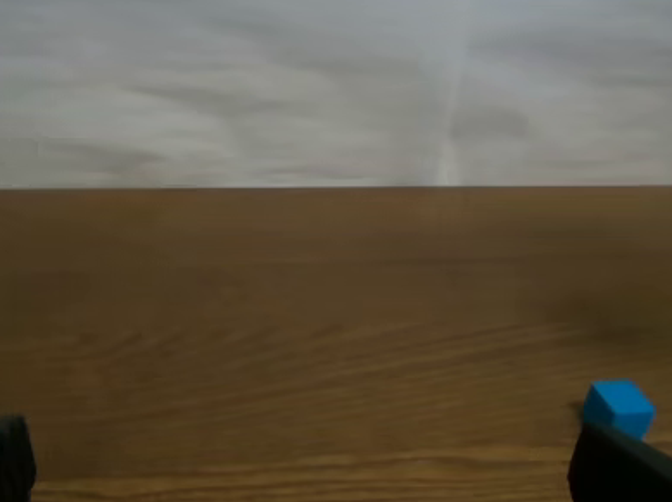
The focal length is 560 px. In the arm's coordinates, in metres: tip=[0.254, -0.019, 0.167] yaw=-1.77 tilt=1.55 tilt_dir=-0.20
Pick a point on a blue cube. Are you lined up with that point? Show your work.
Blue cube: at (621, 406)
Going straight down, the gripper lands: below the image
Offset right in the image ≈ 0.188 m
Offset up in the image ≈ 0.188 m
Image right, in the arm's axes = (cos(yaw), sin(yaw)) = (cos(-1.77), sin(-1.77)) = (-0.198, -0.980)
Image up, in the arm's axes = (-sin(yaw), cos(yaw)) = (0.980, -0.198)
Move = offset right × image right + offset up × image up = 0.188 × (-0.198, -0.980) + 0.188 × (0.980, -0.198) = (0.147, -0.221) m
Target = tip + move = (0.254, -0.019) + (0.147, -0.221) = (0.401, -0.240) m
Length of the move = √(0.147² + (-0.221)²) = 0.265 m
Lined up (within 0.02 m)? 0.265 ≥ 0.02, so no
